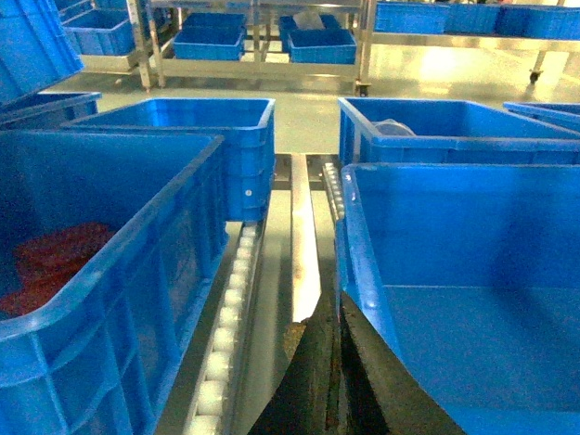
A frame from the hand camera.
40 in: is the metal rail at [302, 244] farther than that from the camera? Write 1 for yes and 0 for no.
Answer: 0
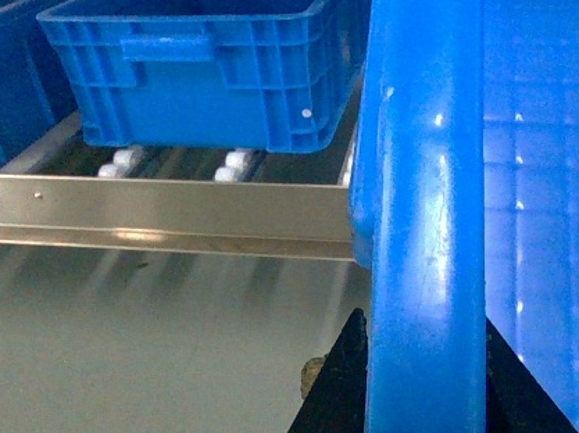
10 in: is pixel [214, 71] farther than that from the camera? Write 1 for yes and 0 for no.
Answer: 1
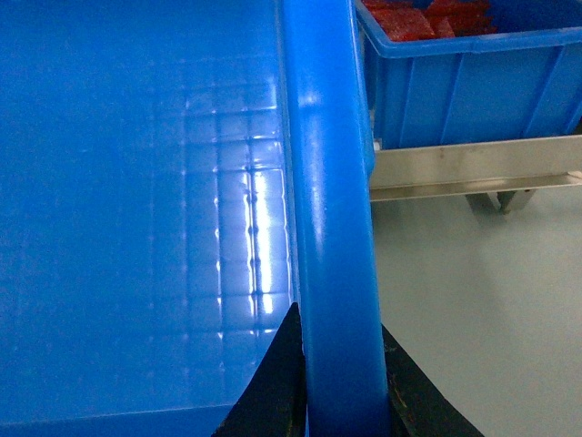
30 in: is the blue crate at [473, 74] farther than that from the camera? Write 1 for yes and 0 for no.
Answer: 0
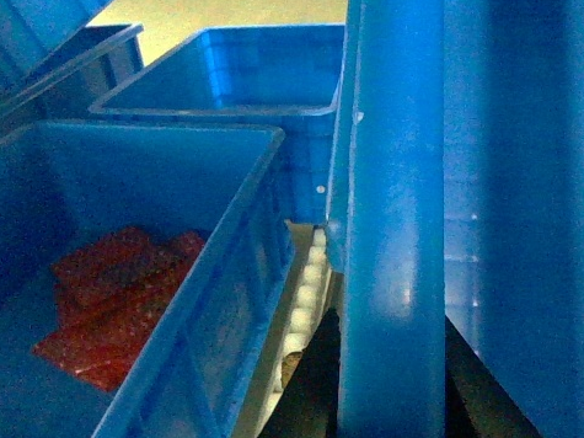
10 in: is pixel [12, 47] farther than that from the camera? Write 1 for yes and 0 for no.
Answer: 1
